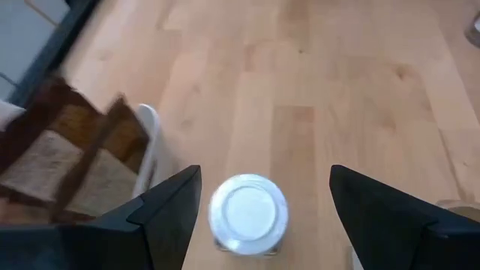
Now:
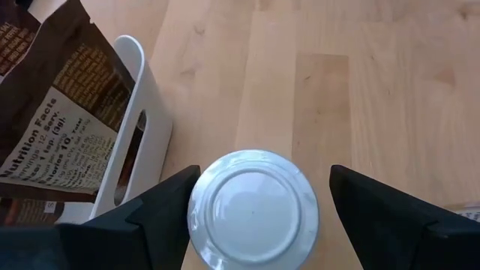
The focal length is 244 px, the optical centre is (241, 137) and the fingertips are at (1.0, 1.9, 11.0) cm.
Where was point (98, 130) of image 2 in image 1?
[126, 174]
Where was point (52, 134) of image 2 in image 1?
[99, 179]
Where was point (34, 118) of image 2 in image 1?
[89, 171]
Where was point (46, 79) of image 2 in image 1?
[100, 144]
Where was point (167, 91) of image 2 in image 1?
[170, 137]
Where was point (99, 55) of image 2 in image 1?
[129, 124]
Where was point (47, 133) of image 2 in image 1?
[96, 179]
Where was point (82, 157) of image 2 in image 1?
[114, 193]
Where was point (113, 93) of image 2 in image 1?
[135, 147]
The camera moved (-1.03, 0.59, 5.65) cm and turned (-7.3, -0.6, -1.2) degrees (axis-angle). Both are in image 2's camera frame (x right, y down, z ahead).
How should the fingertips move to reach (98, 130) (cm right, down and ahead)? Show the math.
Match in image 1: (126, 174)
Lens distortion: small
Corrected for the turn = (126, 174) rotated by (7.3, 0.6, 1.2) degrees = (130, 140)
Disparity in x = 130 - 98 = 32 px
Pixels from centre = 130 - 241 = -111 px
Depth = (focal length * move right - pixels from centre * move ahead) / disparity = (244 * (-1.03) - (-111) * 5.65) / 32 = (-251.32 - (-627.15)) / 32 = 375.83 / 32 = 11.7 cm
Right of the camera = (x - centre x) * depth / focal length = (98 - 241) * 11.7 / 244 = -6.9 cm
Down from the camera = (y - centre y) * depth / focal length = (130 - 137) * 11.7 / 244 = -0.3 cm
From the fingertips = (right, down, depth) - fingertips = (-6.9, -0.3, 11.7) - (1.0, 1.9, 11.0) = (-7.9, -2.2, 0.7) cm
Between the fingers? no
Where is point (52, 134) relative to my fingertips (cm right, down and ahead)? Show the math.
Match in image 1: (99, 179)
Lens distortion: small
Corrected for the turn = (99, 179) rotated by (7.3, 0.6, 1.2) degrees = (104, 144)
Disparity in x = 104 - 52 = 52 px
Pixels from centre = 104 - 241 = -137 px
Depth = (focal length * move right - pixels from centre * move ahead) / disparity = (244 * (-1.03) - (-137) * 5.65) / 52 = (-251.32 - (-774.05)) / 52 = 522.73 / 52 = 10.1 cm
Right of the camera = (x - centre x) * depth / focal length = (52 - 241) * 10.1 / 244 = -7.8 cm
Down from the camera = (y - centre y) * depth / focal length = (134 - 137) * 10.1 / 244 = -0.1 cm
From the fingertips = (right, down, depth) - fingertips = (-7.8, -0.1, 10.1) - (1.0, 1.9, 11.0) = (-8.8, -2.0, -0.9) cm
Between the fingers? no
